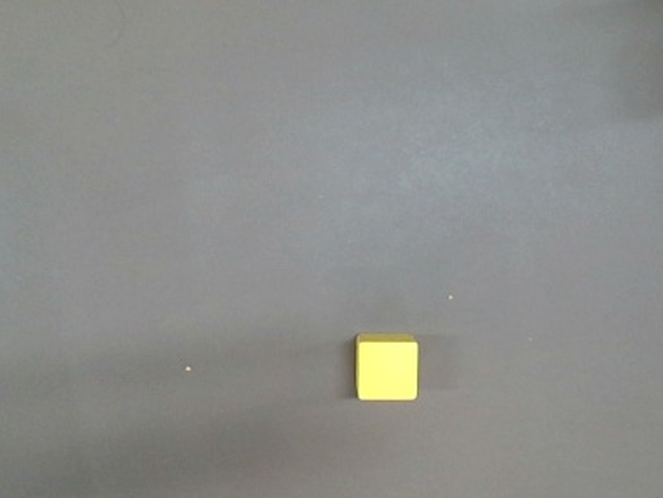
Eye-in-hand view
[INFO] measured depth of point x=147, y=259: 24 inches
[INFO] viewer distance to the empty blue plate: no empty blue plate in view
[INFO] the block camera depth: 22 inches
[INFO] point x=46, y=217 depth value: 24 inches
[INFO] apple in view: no
